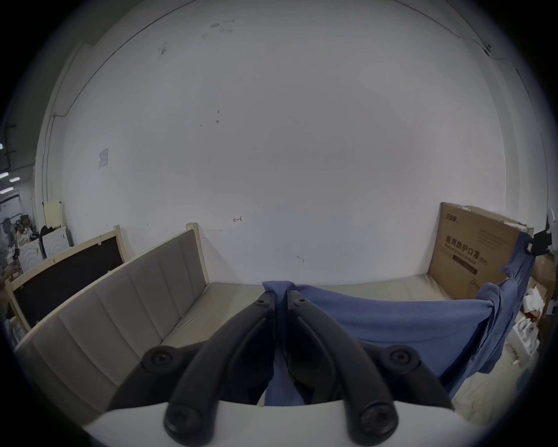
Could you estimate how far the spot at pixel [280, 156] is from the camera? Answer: The depth is 76.0 centimetres.
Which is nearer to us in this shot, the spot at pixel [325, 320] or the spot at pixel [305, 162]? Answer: The closer one is the spot at pixel [325, 320].
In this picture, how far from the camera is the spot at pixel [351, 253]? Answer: The depth is 84.5 centimetres.
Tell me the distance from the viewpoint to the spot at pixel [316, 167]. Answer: It's roughly 75.5 centimetres from the lens.
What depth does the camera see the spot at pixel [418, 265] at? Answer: 81.7 centimetres or so.
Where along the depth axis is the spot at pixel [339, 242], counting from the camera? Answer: It's about 83.7 centimetres away.
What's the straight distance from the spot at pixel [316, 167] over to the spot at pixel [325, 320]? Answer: Best guess: 77.2 centimetres.
